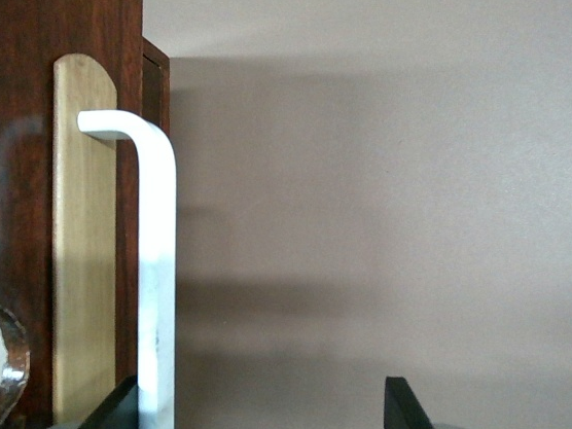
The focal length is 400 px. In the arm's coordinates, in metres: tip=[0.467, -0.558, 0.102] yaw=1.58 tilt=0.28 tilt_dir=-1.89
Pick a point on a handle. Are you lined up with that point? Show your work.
Handle: at (107, 124)
Going straight down, the gripper lands at: (322, 337)
Error right in the picture ~ -0.039 m
Error up in the picture ~ 0.104 m
Picture right, in the arm's axes = (cos(yaw), sin(yaw)) = (cos(1.58), sin(1.58)) = (-0.009, 1.000)
Picture up, in the arm's axes = (-sin(yaw), cos(yaw)) = (-1.000, -0.009)
Move = error right * picture right + error up * picture up = -0.039 * (-0.009, 1.000) + 0.104 * (-1.000, -0.009) = (-0.104, -0.040) m
New position = tip + move = (0.467, -0.558) + (-0.104, -0.040) = (0.363, -0.598) m
Length of the move = sqrt((-0.104)**2 + (-0.040)**2) = 0.111 m
Lined up (within 0.02 m)? 0.111 >= 0.02, so no
